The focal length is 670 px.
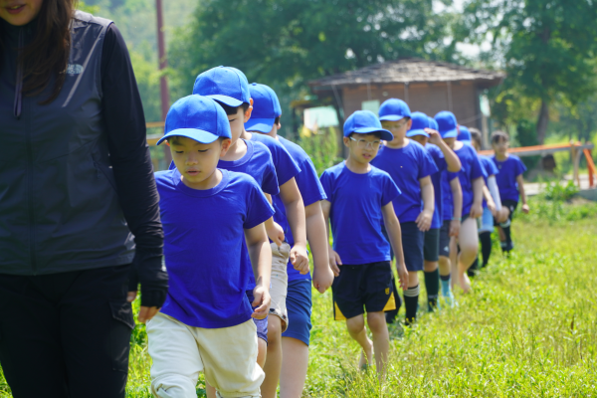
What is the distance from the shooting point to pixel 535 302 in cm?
602

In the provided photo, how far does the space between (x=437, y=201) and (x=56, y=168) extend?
5.24 m

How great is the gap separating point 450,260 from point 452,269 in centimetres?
52

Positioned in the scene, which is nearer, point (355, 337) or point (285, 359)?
point (285, 359)

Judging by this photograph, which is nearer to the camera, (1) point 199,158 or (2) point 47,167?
(2) point 47,167

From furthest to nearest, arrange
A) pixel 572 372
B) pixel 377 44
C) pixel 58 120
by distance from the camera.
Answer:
1. pixel 377 44
2. pixel 572 372
3. pixel 58 120

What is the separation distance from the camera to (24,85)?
2023 mm

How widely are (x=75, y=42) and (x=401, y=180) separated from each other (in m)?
4.27

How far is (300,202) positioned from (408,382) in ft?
4.13

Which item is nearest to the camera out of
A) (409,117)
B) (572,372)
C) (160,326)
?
(160,326)

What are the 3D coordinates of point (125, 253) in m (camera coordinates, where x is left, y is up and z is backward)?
(0.57, -0.18, -2.21)

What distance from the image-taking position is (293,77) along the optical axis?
3172cm

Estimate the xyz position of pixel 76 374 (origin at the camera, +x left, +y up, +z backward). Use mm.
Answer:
(722, -570, -2160)

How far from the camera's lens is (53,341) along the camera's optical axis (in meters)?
2.18

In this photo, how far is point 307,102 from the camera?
29.7 metres

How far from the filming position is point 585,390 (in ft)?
11.9

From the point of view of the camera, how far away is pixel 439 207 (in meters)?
6.88

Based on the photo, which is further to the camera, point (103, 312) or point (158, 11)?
point (158, 11)

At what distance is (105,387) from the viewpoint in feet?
7.13

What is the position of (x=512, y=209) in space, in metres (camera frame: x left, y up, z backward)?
(-3.30, -0.16, -10.24)

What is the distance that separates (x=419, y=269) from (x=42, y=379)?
427cm

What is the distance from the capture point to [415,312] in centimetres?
607

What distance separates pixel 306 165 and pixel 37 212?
206 cm
